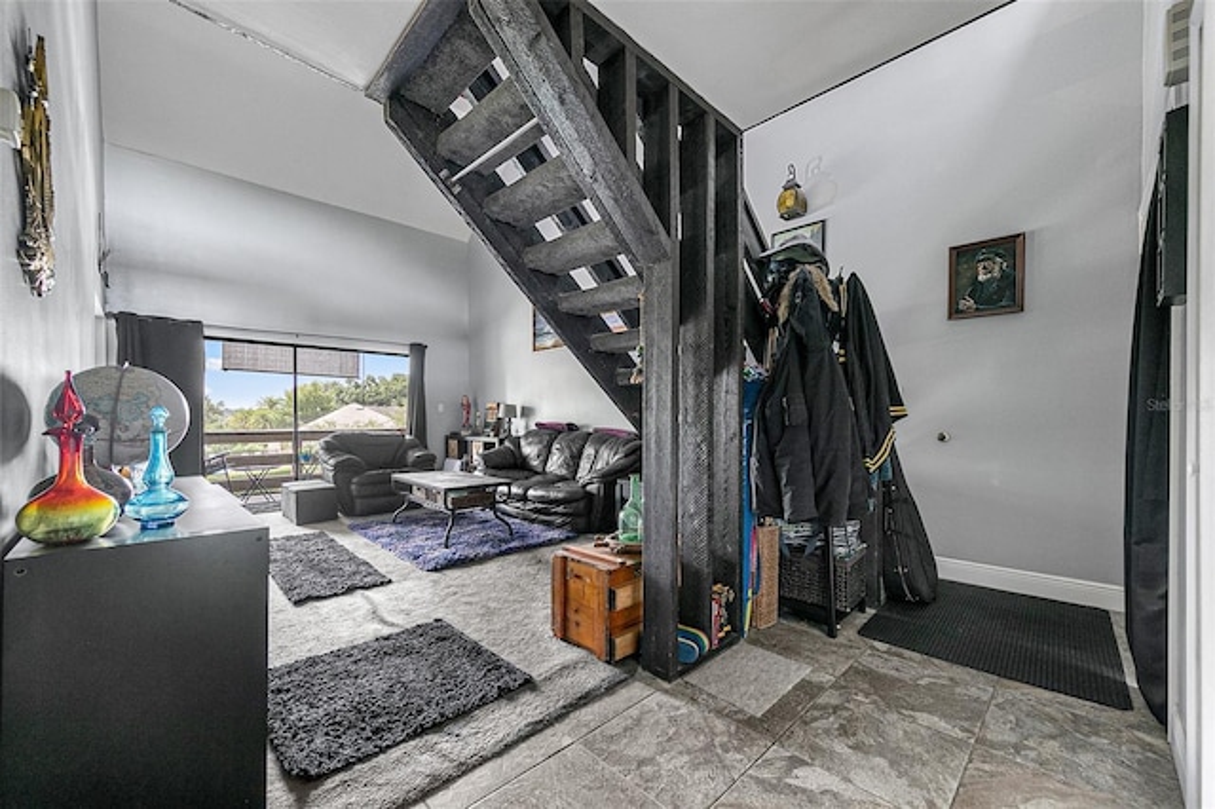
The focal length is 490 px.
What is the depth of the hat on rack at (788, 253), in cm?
261.5
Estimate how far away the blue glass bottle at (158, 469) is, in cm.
114.6
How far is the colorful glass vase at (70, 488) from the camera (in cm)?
97.0
